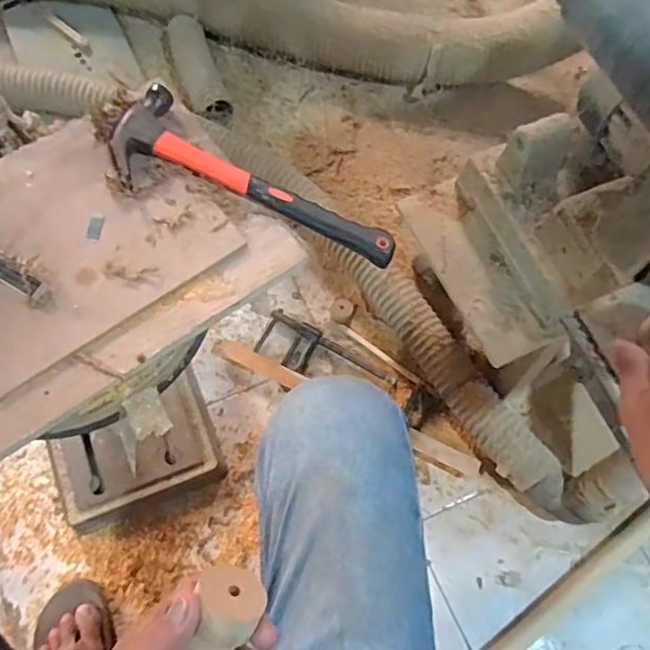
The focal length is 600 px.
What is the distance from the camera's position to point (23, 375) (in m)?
0.465

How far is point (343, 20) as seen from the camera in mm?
1120

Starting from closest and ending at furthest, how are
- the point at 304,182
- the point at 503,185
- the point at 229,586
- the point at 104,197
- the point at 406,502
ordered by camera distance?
the point at 229,586 → the point at 406,502 → the point at 104,197 → the point at 503,185 → the point at 304,182

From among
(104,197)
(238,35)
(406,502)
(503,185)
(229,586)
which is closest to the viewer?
(229,586)

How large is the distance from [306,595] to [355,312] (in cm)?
61.8

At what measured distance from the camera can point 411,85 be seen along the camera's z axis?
1.162 meters

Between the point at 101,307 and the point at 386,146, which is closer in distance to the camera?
the point at 101,307

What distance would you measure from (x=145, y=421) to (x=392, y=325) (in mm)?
562

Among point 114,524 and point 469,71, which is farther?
point 469,71

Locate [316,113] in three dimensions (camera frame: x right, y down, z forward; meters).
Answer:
(-0.016, -0.405, 1.170)

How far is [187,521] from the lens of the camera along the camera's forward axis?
2.852 ft

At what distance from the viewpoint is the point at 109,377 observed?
47.3 cm

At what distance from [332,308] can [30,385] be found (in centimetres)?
59.5

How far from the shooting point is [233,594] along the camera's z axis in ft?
1.039

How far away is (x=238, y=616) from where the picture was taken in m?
0.309

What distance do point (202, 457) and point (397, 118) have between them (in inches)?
28.76

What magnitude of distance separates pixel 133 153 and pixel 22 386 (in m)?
0.225

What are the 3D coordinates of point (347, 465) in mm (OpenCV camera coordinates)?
(17, 105, 442)

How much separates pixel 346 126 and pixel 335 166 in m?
0.093

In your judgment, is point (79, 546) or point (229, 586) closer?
point (229, 586)

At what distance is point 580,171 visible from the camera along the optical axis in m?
0.765

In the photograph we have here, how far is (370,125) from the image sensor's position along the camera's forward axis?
45.76 inches

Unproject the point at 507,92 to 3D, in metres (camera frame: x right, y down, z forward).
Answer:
(0.347, -0.442, 1.170)
